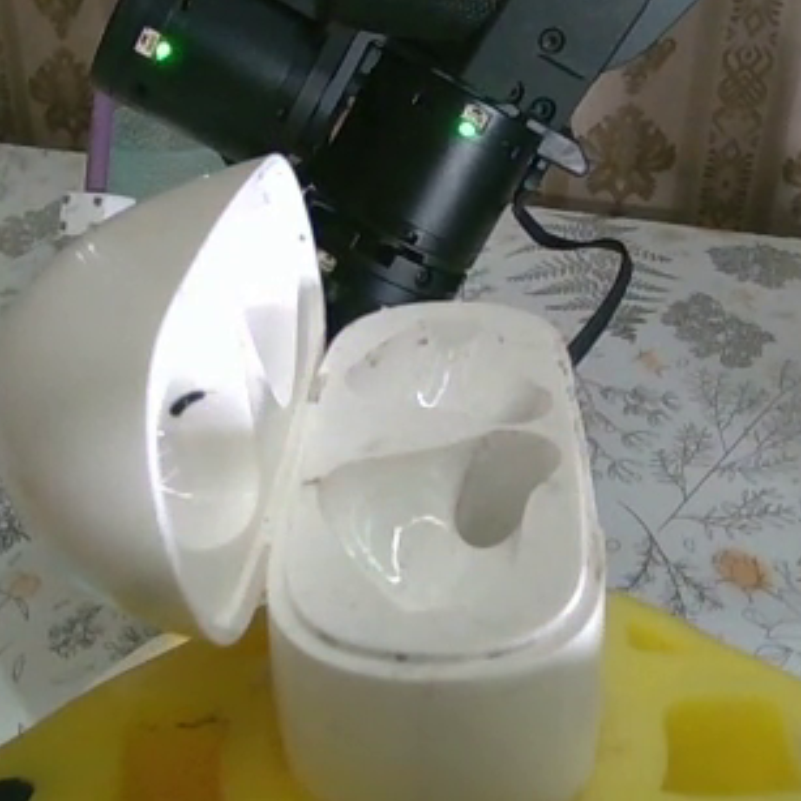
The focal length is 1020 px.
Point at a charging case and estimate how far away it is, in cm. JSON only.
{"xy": [384, 486], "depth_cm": 6.8}
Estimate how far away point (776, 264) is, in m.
0.61
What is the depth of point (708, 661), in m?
0.07
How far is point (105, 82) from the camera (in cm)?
27.4
